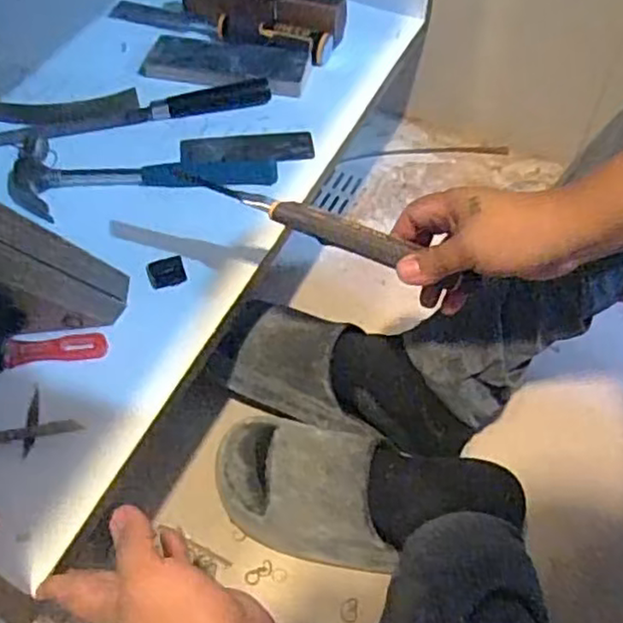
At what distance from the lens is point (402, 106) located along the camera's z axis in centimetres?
95.4

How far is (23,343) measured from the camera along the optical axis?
0.54 m

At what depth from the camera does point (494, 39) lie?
0.86 metres

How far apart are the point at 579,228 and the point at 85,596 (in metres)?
0.38

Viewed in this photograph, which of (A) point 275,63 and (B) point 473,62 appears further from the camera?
(B) point 473,62

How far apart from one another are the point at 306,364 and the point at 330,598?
21.1cm

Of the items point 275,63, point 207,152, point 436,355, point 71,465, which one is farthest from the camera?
point 275,63

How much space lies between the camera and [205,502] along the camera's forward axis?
2.116ft

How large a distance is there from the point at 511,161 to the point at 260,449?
0.54 metres

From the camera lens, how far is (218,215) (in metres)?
0.64

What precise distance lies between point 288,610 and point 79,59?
64.2 centimetres

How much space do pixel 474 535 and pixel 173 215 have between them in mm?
388

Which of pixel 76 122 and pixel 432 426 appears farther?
pixel 76 122

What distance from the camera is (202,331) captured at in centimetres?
56.1

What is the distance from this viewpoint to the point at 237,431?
0.63 m

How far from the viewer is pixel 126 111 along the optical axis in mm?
720

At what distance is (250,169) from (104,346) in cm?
23.8

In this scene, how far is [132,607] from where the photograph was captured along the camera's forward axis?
1.173ft

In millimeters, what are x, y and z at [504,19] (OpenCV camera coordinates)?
(235, -356, 831)

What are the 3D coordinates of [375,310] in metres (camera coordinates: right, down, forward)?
(0.074, -0.001, 0.780)

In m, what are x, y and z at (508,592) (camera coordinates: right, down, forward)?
(0.137, 0.196, 0.465)

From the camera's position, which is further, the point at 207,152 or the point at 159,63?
the point at 159,63

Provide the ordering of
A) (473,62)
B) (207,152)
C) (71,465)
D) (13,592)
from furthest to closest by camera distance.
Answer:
(473,62)
(207,152)
(71,465)
(13,592)
